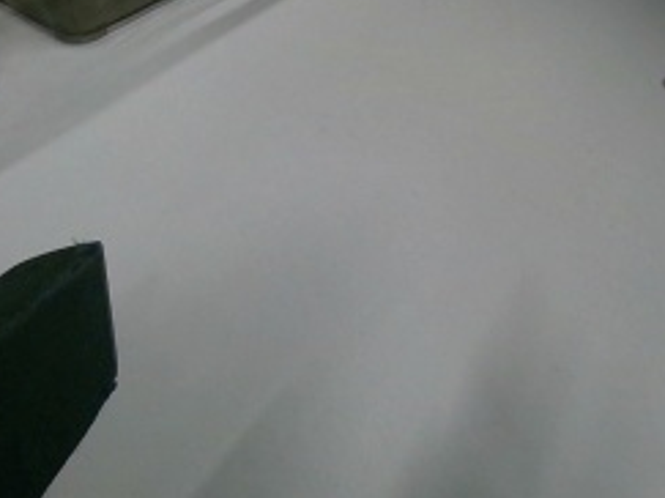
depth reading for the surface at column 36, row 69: 20 centimeters
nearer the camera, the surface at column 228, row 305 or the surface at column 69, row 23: the surface at column 228, row 305
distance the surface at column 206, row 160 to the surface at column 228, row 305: 5 centimeters
